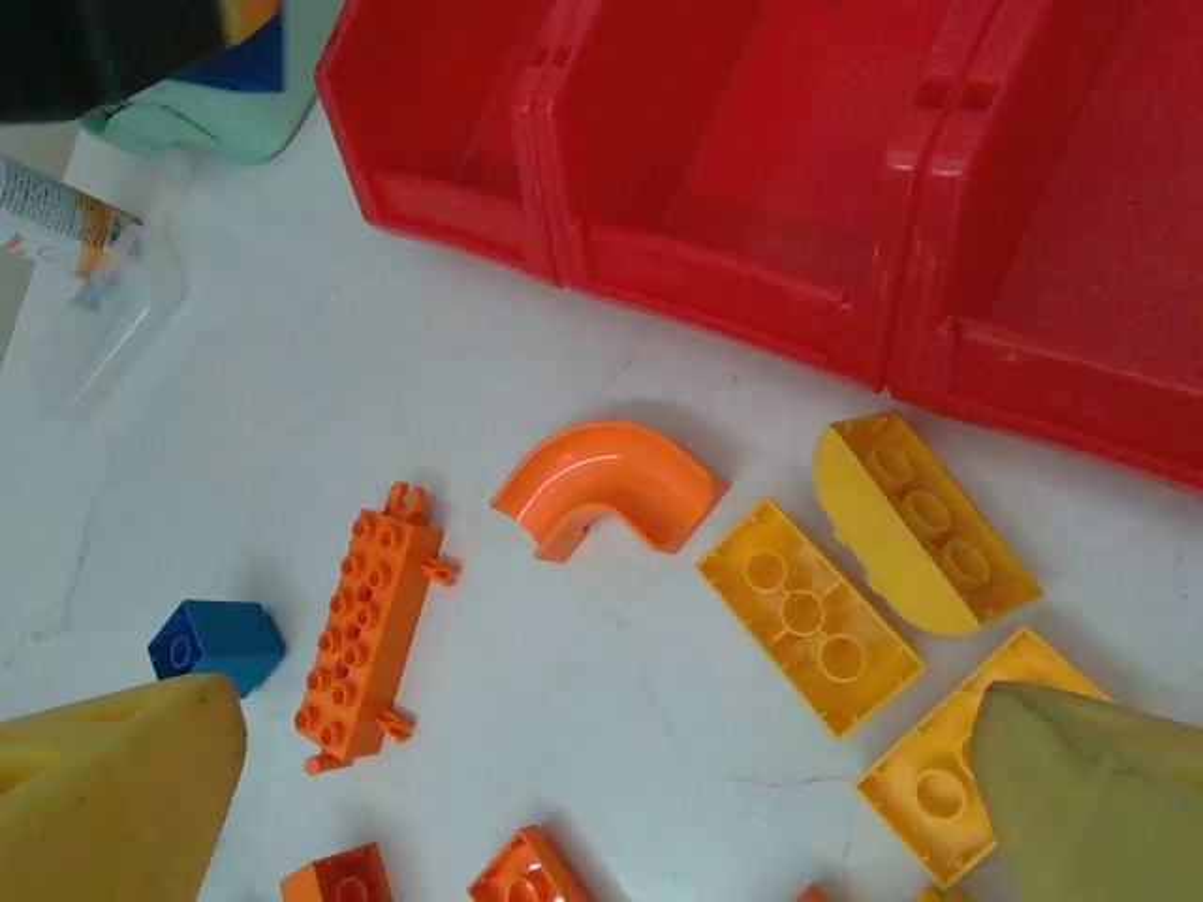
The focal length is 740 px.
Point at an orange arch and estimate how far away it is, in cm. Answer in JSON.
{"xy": [611, 485], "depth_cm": 25.9}
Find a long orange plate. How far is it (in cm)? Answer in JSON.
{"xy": [367, 630], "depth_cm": 29.4}
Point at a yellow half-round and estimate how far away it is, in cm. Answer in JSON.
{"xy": [921, 515], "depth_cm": 20.1}
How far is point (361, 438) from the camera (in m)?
0.346
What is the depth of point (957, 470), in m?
0.217
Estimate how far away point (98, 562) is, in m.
0.438
